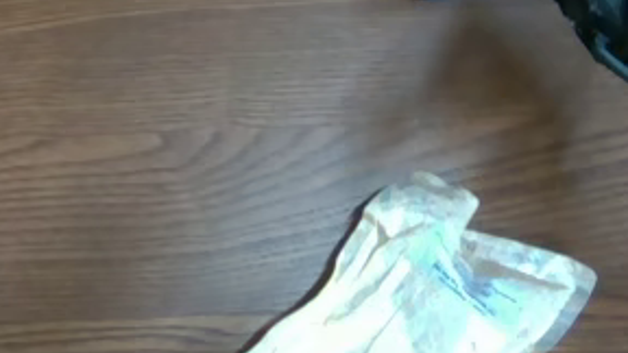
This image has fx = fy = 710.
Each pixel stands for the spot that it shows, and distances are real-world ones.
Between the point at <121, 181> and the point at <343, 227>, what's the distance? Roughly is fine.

About 152mm.

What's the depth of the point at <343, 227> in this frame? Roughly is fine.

Estimated at 483mm.

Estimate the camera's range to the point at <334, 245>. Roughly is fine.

It's roughly 480mm from the lens.

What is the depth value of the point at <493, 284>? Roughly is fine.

About 458mm.

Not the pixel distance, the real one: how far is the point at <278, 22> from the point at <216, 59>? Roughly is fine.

52mm or so.

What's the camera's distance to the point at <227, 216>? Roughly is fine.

About 474mm.

